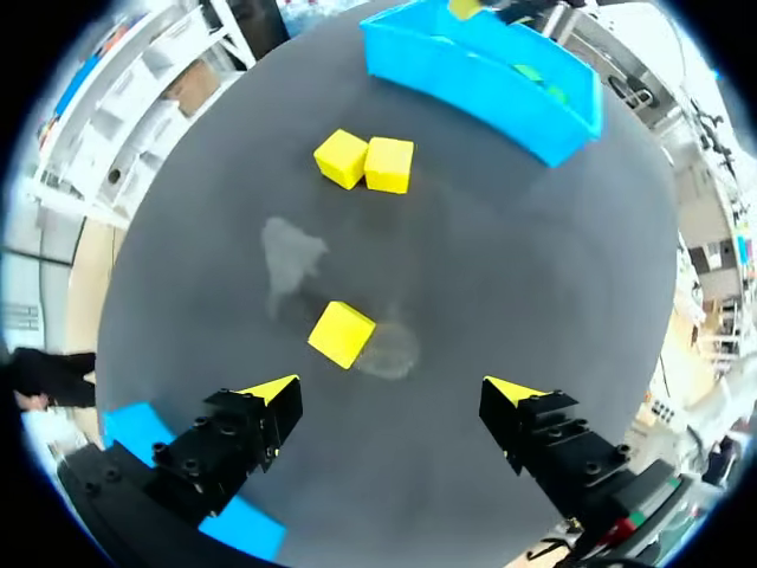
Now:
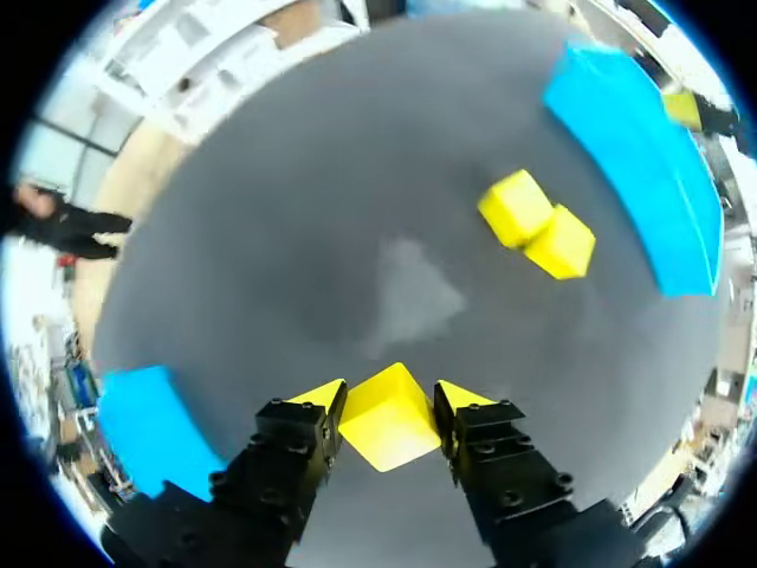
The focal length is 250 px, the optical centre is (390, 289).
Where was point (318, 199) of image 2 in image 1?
[212, 218]
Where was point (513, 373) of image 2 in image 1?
[398, 289]
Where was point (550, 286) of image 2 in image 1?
[399, 202]
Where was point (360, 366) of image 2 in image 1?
[267, 327]
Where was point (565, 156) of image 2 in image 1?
[395, 103]
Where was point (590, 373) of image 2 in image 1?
[495, 266]
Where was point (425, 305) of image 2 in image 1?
[297, 260]
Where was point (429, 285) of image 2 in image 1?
[296, 243]
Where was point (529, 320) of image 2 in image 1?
[392, 238]
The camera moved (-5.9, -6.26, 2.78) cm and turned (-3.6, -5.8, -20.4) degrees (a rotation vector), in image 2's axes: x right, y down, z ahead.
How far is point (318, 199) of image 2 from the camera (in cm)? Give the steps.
Same point in image 1: (212, 218)
Lens distortion: too large to triangulate
Depth by eye ≈ 15.6 cm
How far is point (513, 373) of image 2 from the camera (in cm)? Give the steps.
Same point in image 1: (398, 289)
Lens distortion: too large to triangulate
Depth by eye ≈ 14.7 cm
